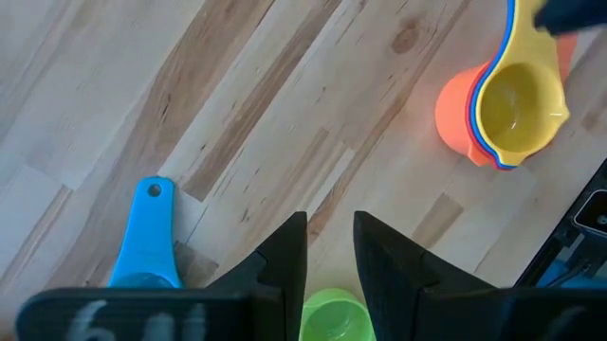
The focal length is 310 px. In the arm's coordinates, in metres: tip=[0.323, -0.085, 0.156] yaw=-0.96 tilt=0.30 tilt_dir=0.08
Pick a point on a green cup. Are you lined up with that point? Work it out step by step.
Green cup: at (336, 320)
Spot straight below the gripper: (288, 178)
Offset right in the picture ≈ 0.044 m
Offset up in the picture ≈ -0.137 m
Picture right, in the arm's axes = (cos(yaw), sin(yaw)) = (cos(-0.96), sin(-0.96)) = (0.574, -0.819)
Picture up, in the arm's axes = (-sin(yaw), cos(yaw)) = (0.819, 0.574)
Move = offset right × picture right + offset up × picture up = 0.044 × (0.574, -0.819) + (-0.137) × (0.819, 0.574) = (-0.087, -0.115) m
Target = tip + move = (0.323, -0.085) + (-0.087, -0.115) = (0.236, -0.200) m
Length of the move = √((-0.087)² + (-0.115)²) = 0.144 m
Lined up (within 0.02 m)? 0.144 ≥ 0.02, so no
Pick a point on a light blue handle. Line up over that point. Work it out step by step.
Light blue handle: at (144, 270)
Spot straight below the gripper: (288, 178)
Offset right in the picture ≈ -0.116 m
Offset up in the picture ≈ -0.068 m
Picture right, in the arm's axes = (cos(yaw), sin(yaw)) = (cos(-0.96), sin(-0.96)) = (0.574, -0.819)
Picture up, in the arm's axes = (-sin(yaw), cos(yaw)) = (0.819, 0.574)
Move = offset right × picture right + offset up × picture up = -0.116 × (0.574, -0.819) + (-0.068) × (0.819, 0.574) = (-0.122, 0.056) m
Target = tip + move = (0.323, -0.085) + (-0.122, 0.056) = (0.201, -0.029) m
Length of the move = √((-0.122)² + 0.056²) = 0.134 m
Lined up before the move (within 0.02 m)? 0.134 ≥ 0.02, so no
